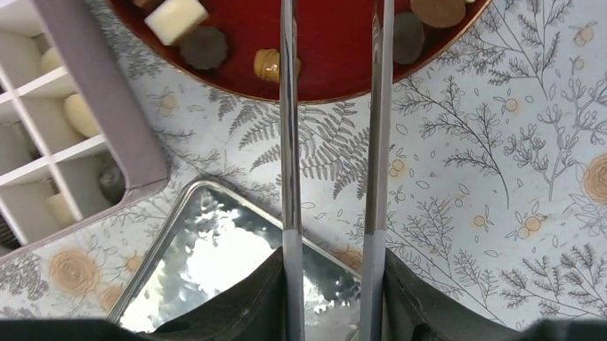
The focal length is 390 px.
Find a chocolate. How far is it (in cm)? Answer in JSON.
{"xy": [203, 46], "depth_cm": 25.5}
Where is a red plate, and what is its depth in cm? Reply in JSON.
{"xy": [334, 11], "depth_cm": 26.6}
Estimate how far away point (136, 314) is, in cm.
31.9
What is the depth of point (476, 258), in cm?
30.7
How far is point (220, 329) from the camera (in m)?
0.071
